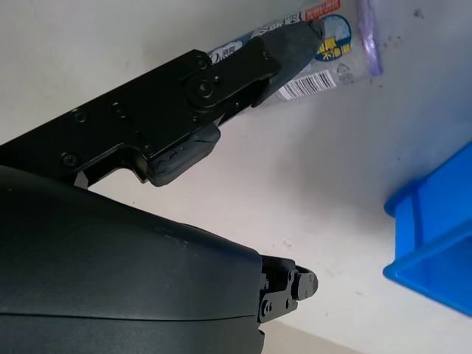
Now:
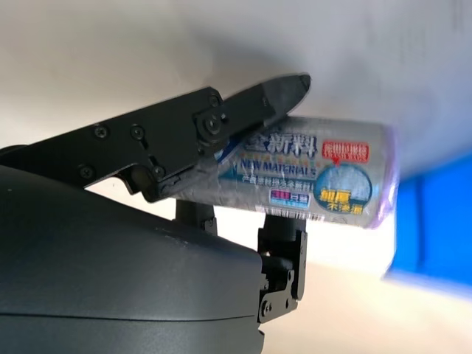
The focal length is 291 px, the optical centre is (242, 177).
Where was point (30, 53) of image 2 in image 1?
[117, 43]
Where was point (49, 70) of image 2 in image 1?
[124, 58]
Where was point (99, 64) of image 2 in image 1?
[162, 55]
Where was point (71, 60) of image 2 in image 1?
[144, 50]
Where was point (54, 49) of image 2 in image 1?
[135, 41]
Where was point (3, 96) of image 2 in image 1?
[81, 82]
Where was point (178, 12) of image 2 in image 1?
[228, 15]
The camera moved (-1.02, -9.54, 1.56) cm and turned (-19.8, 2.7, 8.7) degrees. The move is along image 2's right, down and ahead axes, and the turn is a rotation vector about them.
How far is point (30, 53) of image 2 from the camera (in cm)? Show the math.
Match in image 1: (117, 43)
Lens distortion: small
With the camera's turn undone = (117, 43) rotated by (19.8, -2.7, -8.7) degrees = (31, -84)
Shift in y = -84 - 53 = -137 px
Pixels from centre = -84 - 177 = -261 px
Depth = (focal length * move down - pixels from centre * move ahead) / shift = (291 * (-9.54) - (-261) * 1.56) / (-137) = (-2776.14 - (-407.16)) / (-137) = -2368.98 / (-137) = 17.3 cm
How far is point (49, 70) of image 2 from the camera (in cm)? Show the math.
Match in image 1: (124, 58)
Lens distortion: small
With the camera's turn undone = (124, 58) rotated by (19.8, -2.7, -8.7) degrees = (47, -62)
Shift in y = -62 - 70 = -132 px
Pixels from centre = -62 - 177 = -239 px
Depth = (focal length * move down - pixels from centre * move ahead) / shift = (291 * (-9.54) - (-239) * 1.56) / (-132) = (-2776.14 - (-372.84)) / (-132) = -2403.3 / (-132) = 18.2 cm
